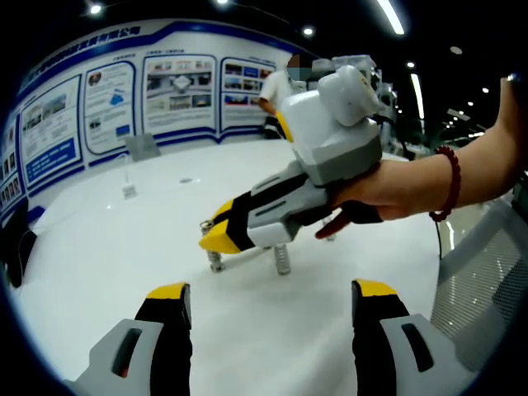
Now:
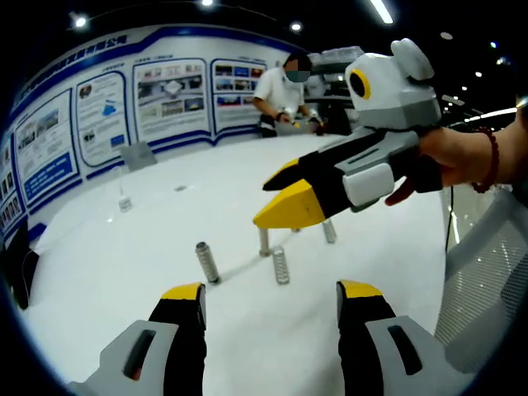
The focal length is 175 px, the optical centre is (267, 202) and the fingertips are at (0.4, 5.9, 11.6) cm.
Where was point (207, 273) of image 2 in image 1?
[211, 259]
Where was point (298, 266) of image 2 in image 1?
[299, 259]
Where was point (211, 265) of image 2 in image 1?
[215, 251]
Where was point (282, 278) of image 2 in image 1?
[283, 269]
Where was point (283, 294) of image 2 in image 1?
[283, 284]
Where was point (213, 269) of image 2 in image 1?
[217, 256]
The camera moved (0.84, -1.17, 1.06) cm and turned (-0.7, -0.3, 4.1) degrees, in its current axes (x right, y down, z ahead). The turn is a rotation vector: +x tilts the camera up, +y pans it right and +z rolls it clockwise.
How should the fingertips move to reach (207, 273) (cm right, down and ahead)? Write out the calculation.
In image 1: (211, 259)
Lens distortion: too large to triangulate
Estimated depth ≈ 17.4 cm
Right of the camera ≈ -6.6 cm
Down from the camera ≈ 7.9 cm
From the fingertips = (right, down, depth) − fingertips = (-6.6, 7.9, 17.4) − (0.4, 5.9, 11.6) = (-7.0, 2.0, 5.8) cm
Between the fingers? no
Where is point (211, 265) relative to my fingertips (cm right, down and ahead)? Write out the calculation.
In image 1: (215, 251)
Lens distortion: too large to triangulate
Estimated depth ≈ 17.3 cm
Right of the camera ≈ -6.0 cm
Down from the camera ≈ 6.8 cm
From the fingertips = (right, down, depth) − fingertips = (-6.0, 6.8, 17.3) − (0.4, 5.9, 11.6) = (-6.4, 0.9, 5.7) cm
Between the fingers? no
